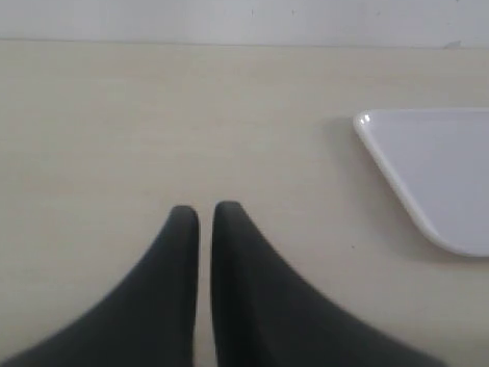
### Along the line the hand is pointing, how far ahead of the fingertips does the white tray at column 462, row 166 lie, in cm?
About 31.2 cm.

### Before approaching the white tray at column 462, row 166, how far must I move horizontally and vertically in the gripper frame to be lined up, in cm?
It's 22.4 cm to the right and 11.9 cm down.

